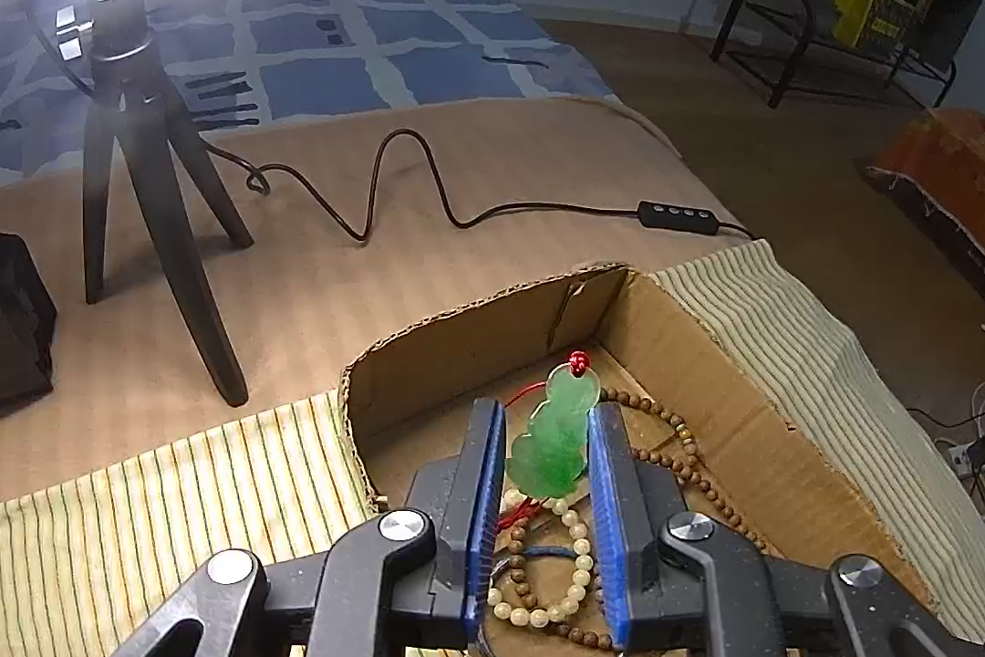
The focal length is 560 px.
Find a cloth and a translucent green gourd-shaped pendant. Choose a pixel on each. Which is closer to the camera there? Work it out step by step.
Cloth: pixel (959, 167), depth ≈ 121.0 cm
Translucent green gourd-shaped pendant: pixel (548, 464), depth ≈ 11.3 cm
Depths: 11.3 < 121.0
Closer to the camera: translucent green gourd-shaped pendant
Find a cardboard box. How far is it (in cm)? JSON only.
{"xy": [406, 393], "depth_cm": 25.0}
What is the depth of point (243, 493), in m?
0.22
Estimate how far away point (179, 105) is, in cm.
21.8
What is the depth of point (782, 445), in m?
0.25
